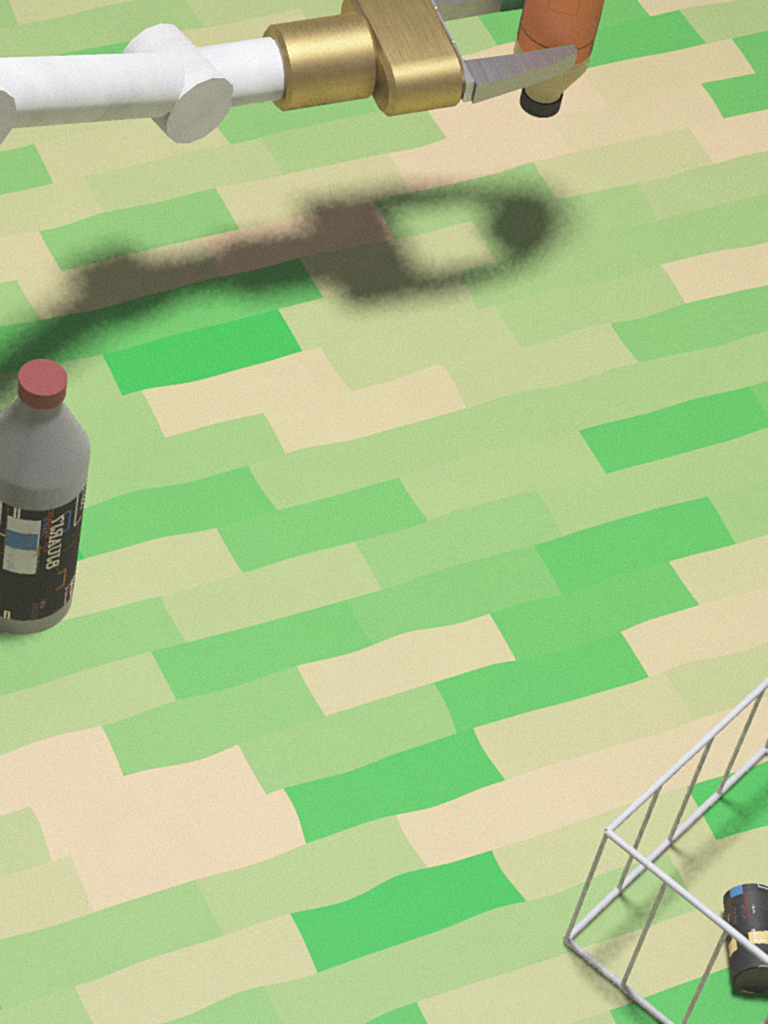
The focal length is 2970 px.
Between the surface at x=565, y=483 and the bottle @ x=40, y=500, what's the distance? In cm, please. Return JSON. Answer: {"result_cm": 43}
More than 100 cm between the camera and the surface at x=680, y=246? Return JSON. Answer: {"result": true}
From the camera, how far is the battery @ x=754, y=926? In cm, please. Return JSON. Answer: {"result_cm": 186}
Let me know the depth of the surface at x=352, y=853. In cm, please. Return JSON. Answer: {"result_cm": 189}
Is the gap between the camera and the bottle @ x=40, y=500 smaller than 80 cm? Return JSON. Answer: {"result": false}
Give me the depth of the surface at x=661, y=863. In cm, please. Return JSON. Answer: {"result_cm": 192}
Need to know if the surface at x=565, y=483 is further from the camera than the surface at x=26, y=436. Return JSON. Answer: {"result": true}
